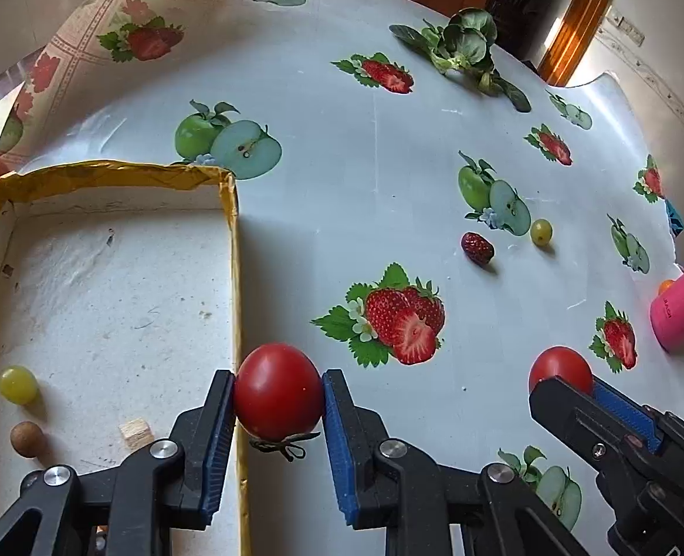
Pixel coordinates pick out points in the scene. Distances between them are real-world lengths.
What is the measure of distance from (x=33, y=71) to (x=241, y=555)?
15.65 inches

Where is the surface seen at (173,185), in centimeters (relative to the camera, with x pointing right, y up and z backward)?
(-11.1, 6.4, -21.9)

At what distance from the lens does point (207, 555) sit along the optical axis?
0.136m

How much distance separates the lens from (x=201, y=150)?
264mm

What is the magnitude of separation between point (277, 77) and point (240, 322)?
252 millimetres

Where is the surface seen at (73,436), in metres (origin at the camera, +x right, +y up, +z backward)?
(-0.146, -0.090, -0.145)

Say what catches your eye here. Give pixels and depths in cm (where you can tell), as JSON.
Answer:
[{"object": "red tomato", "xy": [278, 393], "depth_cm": 10.2}, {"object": "yellow-rimmed white tray", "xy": [231, 255]}, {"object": "fruit-print cloth", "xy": [155, 20], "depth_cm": 28.3}, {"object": "small brown ball", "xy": [27, 438], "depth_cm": 12.1}, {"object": "green grape", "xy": [18, 385], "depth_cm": 13.2}, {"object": "small wooden cube", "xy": [135, 432], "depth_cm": 13.7}]

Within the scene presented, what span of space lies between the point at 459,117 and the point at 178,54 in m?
0.303

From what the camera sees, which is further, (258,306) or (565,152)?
(565,152)

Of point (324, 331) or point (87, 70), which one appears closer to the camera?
point (324, 331)

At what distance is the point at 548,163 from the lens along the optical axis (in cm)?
38.6

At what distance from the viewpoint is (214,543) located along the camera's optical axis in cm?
14.1

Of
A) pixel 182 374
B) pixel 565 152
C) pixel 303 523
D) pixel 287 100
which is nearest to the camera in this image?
pixel 303 523

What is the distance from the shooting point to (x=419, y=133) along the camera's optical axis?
32.3 cm

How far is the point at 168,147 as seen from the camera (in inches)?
10.15

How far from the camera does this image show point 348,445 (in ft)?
0.267

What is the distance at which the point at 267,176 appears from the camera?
0.269 m

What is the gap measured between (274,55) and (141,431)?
0.345m
